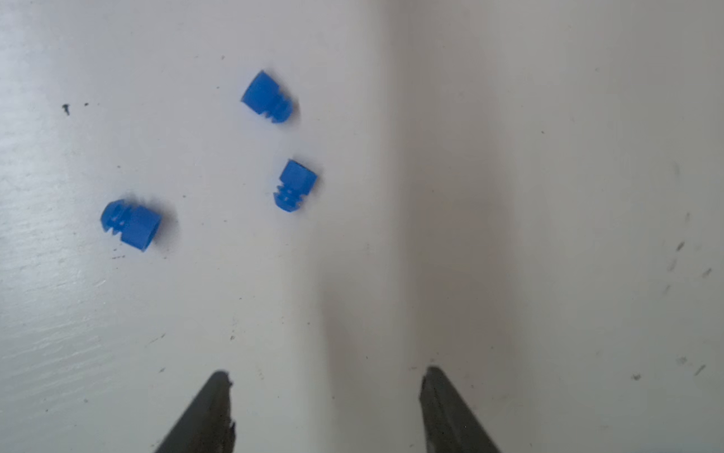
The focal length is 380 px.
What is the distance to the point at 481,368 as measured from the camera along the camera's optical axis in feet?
0.81

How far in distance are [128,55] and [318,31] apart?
86 millimetres

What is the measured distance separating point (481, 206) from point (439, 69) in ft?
0.25

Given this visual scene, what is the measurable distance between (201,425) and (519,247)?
20.8cm

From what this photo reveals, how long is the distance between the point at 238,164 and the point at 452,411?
129mm

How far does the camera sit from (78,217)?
14.8cm

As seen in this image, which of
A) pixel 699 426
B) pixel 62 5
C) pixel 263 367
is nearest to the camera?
pixel 62 5

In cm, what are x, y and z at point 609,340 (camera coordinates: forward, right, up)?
(28.4, 16.3, -6.9)

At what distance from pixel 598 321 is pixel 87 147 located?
0.31 meters

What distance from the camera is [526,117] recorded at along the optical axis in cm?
22.8

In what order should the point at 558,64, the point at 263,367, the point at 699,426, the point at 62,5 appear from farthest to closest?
the point at 699,426
the point at 558,64
the point at 263,367
the point at 62,5

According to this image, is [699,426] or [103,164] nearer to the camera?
[103,164]

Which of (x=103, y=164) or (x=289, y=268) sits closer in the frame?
(x=103, y=164)

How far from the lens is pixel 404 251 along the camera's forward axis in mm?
212

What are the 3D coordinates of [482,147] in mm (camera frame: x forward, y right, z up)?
(219, 67, 43)

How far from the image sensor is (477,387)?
0.25 meters

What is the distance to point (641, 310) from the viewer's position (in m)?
0.29

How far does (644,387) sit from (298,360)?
25.6 centimetres

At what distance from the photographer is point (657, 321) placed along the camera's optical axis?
0.984 ft

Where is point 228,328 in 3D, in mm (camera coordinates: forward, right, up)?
(182, -66, -45)

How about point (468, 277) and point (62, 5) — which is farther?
point (468, 277)

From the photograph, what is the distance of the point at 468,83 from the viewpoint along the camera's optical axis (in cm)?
20.9

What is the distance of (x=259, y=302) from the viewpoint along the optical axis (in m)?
0.18
